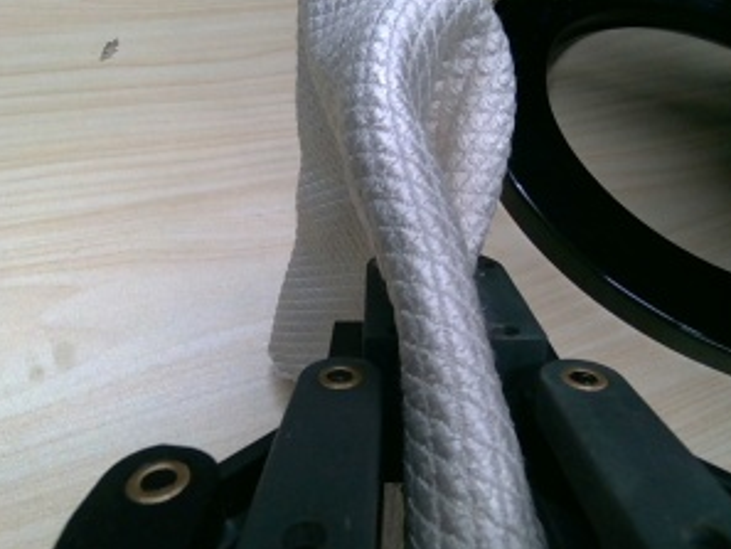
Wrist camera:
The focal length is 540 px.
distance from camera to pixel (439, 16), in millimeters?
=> 96 millimeters
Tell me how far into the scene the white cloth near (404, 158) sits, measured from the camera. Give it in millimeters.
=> 86 millimeters
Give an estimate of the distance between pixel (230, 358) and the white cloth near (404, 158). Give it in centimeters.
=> 11.5 centimeters
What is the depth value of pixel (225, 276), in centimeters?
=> 19.2 centimeters
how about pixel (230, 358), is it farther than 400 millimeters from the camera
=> No
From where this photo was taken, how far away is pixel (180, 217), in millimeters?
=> 203 millimeters
